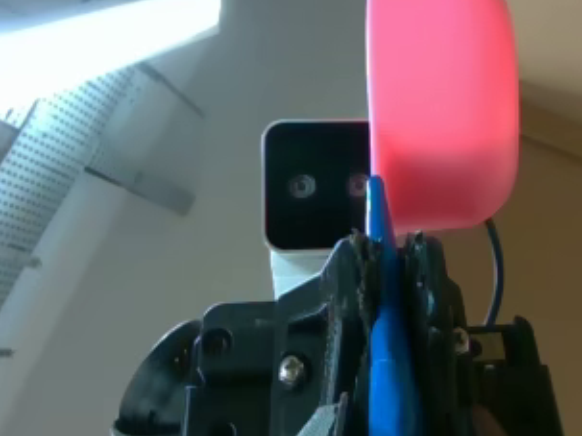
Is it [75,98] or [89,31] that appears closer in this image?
[89,31]

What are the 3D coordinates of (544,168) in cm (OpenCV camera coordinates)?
(42.3, -8.4, 98.6)

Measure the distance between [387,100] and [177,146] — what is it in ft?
7.995

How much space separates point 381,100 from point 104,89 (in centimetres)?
216.8

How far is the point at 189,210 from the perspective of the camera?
244.5 centimetres

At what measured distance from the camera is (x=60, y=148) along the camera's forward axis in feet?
6.985

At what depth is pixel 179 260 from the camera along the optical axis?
94.84 inches

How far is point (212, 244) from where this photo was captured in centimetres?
238.8

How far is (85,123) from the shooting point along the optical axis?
2.181m

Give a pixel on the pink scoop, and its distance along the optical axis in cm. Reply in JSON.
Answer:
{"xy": [444, 91], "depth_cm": 14.0}

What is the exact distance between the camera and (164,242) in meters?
2.441

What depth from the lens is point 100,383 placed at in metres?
2.376

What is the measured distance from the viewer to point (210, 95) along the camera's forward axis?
2.537m

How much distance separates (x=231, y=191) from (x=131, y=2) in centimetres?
77.1

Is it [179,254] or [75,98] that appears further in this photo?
[179,254]

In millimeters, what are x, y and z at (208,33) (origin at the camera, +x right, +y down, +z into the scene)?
(-279, -650, 2263)

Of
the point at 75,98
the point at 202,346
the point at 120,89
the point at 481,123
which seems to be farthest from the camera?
the point at 120,89

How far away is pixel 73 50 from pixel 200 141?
2.451ft
